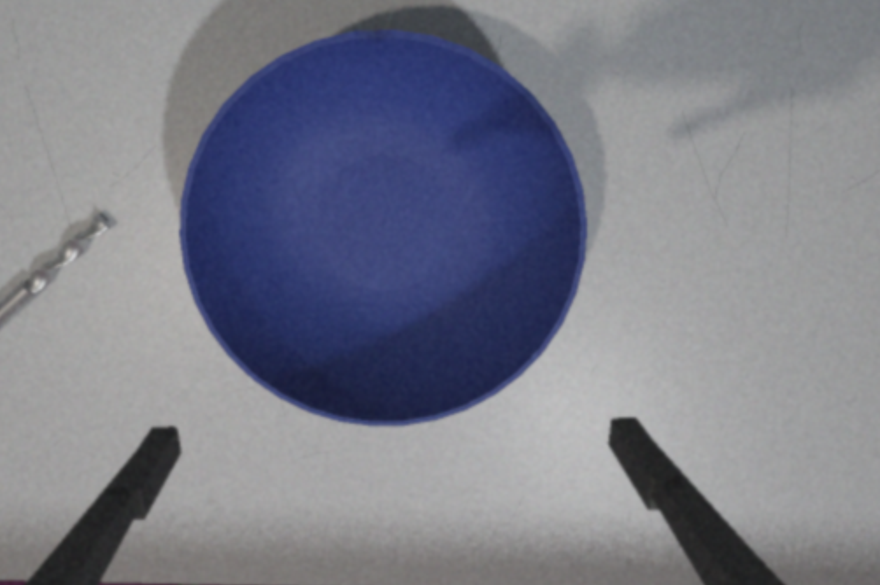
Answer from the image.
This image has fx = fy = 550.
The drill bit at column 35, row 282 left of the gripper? yes
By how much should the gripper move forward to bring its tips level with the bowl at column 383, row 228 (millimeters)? 187 mm
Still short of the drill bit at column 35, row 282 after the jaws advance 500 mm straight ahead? no
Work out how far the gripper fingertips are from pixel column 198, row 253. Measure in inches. 6.8 in
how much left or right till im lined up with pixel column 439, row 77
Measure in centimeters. right 2.3 cm
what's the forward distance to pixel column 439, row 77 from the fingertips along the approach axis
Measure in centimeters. 16.3 cm
